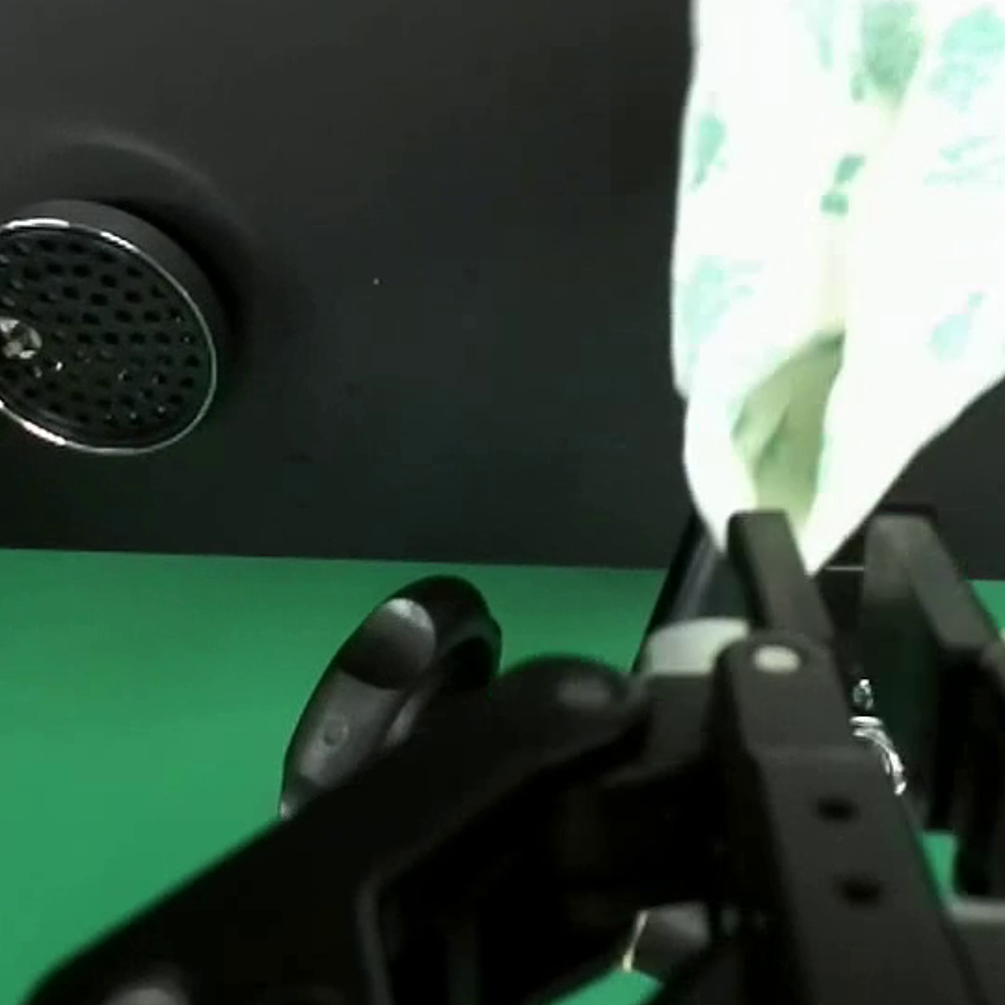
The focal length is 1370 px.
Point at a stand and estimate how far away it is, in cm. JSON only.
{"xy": [380, 691], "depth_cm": 29.9}
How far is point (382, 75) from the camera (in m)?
0.42
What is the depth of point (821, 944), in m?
0.08
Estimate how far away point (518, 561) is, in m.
0.54
